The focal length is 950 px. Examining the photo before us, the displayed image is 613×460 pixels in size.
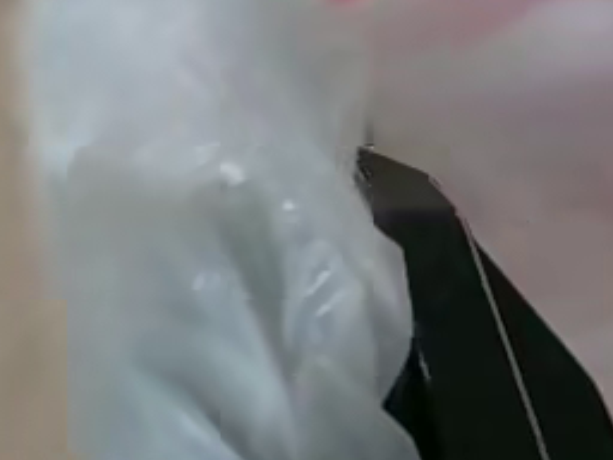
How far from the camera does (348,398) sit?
0.063 m

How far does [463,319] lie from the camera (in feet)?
0.223

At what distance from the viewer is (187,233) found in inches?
2.59

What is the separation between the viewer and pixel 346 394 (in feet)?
0.208

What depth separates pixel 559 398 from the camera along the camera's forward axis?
67 millimetres

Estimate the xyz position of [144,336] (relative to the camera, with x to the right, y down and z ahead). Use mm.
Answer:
(-11, 7, 64)

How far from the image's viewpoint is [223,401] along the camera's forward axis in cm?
6.2

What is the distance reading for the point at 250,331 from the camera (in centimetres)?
6.4

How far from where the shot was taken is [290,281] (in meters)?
0.065

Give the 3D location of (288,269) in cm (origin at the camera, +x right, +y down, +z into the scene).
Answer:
(-0.1, 0.3, 6.5)

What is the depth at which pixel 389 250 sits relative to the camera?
0.225 ft

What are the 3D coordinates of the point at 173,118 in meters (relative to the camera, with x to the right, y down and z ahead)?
(-0.010, -0.008, 0.070)
